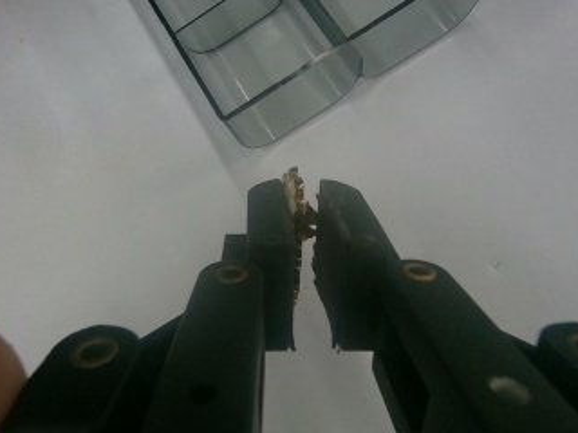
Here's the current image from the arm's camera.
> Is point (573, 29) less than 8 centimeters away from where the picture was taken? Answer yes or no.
no
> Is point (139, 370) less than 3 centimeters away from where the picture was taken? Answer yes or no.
no
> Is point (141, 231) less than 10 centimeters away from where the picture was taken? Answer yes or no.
no
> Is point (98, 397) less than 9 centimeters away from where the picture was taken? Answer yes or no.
yes
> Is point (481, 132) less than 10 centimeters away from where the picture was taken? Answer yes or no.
no
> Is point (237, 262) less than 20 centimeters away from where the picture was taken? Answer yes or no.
yes
